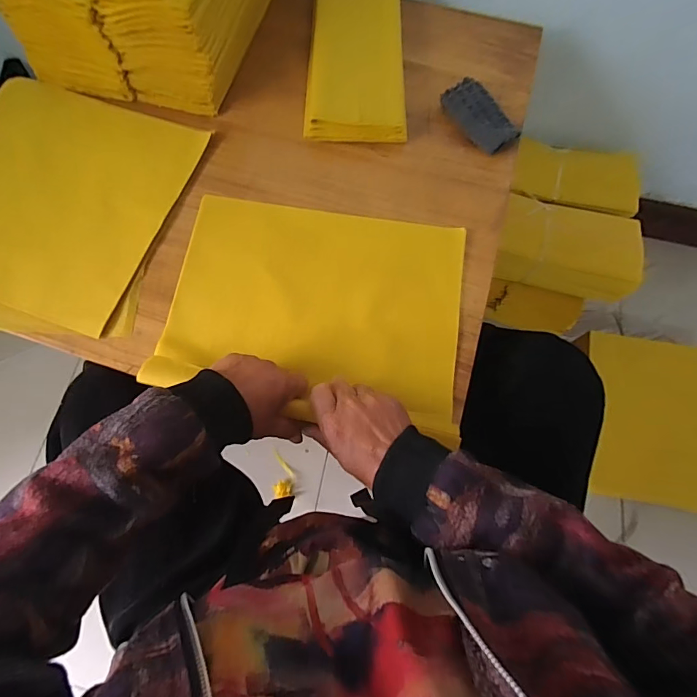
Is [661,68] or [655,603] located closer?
[655,603]

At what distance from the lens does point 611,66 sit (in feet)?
3.058

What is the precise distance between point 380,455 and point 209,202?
36.2 cm

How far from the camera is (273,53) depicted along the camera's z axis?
1.807 ft

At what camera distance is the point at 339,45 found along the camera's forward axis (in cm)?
50.5

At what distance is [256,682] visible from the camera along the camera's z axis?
0.202m

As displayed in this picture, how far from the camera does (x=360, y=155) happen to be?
1.704 ft

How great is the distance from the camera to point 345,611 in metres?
0.270

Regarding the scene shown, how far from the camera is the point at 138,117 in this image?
508 millimetres

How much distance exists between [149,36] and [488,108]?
417mm

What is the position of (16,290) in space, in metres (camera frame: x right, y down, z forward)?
(-0.381, -0.067, 0.422)

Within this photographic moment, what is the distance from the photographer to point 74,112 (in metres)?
0.500

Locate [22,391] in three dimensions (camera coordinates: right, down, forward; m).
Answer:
(-0.769, 0.098, 0.882)

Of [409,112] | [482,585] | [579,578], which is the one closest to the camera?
[482,585]

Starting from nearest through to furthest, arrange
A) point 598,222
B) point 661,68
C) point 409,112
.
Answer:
point 409,112 → point 598,222 → point 661,68

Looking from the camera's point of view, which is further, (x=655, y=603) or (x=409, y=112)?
(x=409, y=112)

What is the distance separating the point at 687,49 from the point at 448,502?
1.068 m

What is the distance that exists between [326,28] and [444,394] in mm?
492

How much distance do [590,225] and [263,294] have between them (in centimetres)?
61.9

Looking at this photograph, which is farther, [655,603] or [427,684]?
[655,603]

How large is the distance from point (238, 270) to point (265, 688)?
0.375m

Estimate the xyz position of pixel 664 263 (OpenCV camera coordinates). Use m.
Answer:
(0.818, -0.233, 1.153)

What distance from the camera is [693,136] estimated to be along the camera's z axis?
36.44 inches
